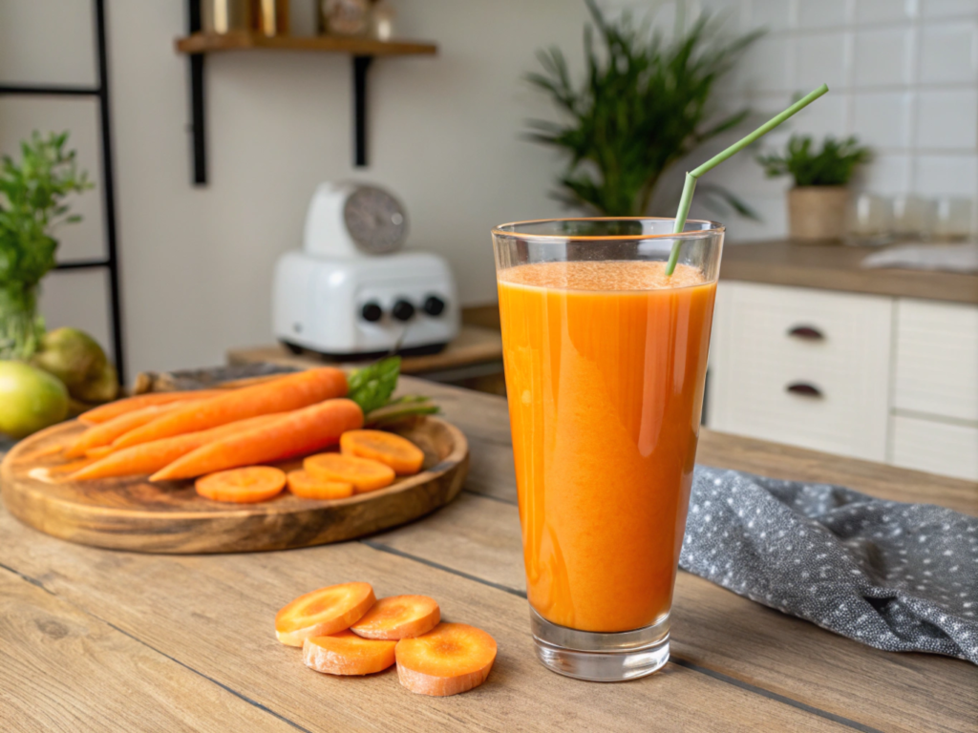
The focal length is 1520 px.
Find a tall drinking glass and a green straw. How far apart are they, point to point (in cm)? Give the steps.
Tall drinking glass: at (603, 426), depth ≈ 60.0 cm
Green straw: at (721, 158), depth ≈ 59.3 cm
Gap in the image plane ≈ 11.4 cm
Depth gap = 60.0 - 59.3 = 0.7 cm
Total distance = √(gap in the image plane² + depth gap²) = √(11.4² + 0.7²) = 11.4 cm
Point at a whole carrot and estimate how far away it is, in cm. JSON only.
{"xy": [244, 406], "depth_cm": 77.5}
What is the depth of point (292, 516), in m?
0.694
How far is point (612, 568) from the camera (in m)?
0.609
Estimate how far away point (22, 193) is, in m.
0.878
